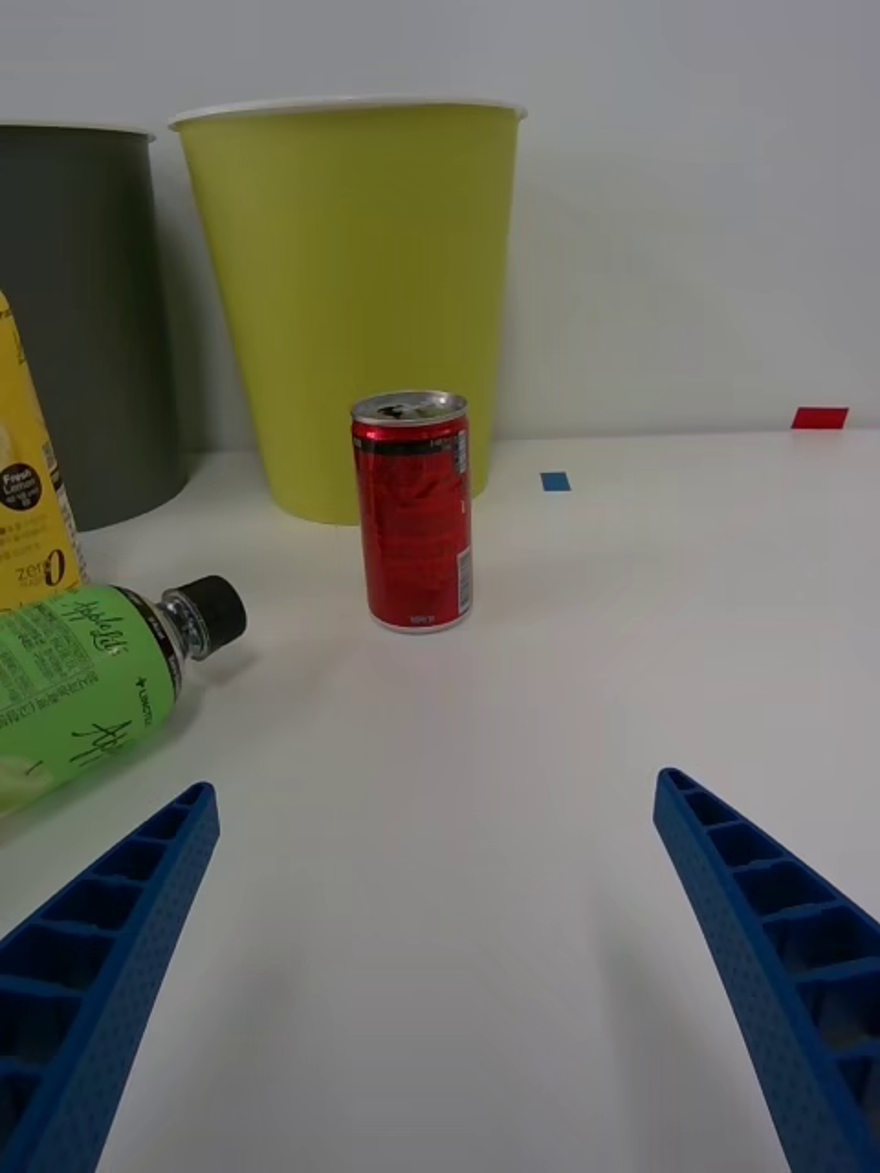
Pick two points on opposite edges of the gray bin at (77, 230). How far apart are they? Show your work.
Physical size ≈ 22.4 cm
Edge pixels: (66, 127), (107, 523)
Size in pixels = √((107 - 66)² + (523 - 127)²) = 398 px
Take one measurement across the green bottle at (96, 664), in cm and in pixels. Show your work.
Physical size ≈ 5.9 cm
Edge pixels: (59, 596), (138, 741)
Size in pixels = √((138 - 59)² + (741 - 596)²) = 165 px
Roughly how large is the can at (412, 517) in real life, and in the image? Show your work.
Physical size ≈ 11.2 cm
Edge pixels: (408, 391), (417, 631)
Size in pixels = √((417 - 408)² + (631 - 391)²) = 240 px
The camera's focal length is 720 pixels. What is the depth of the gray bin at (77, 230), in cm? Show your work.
Depth = focal length × physical size / size in pixels = 720 × 22.4 / 398 = 40.5 cm
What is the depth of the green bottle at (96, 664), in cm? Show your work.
Depth = focal length × physical size / size in pixels = 720 × 5.9 / 165 = 25.7 cm
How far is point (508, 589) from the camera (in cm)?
38.2
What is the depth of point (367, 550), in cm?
33.5
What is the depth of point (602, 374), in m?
0.587
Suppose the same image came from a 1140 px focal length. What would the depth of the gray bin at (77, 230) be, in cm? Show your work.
Depth = focal length × physical size / size in pixels = 1140 × 22.4 / 398 = 64.2 cm
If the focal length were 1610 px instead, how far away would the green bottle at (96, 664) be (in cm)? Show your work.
Depth = focal length × physical size / size in pixels = 1610 × 5.9 / 165 = 57.6 cm
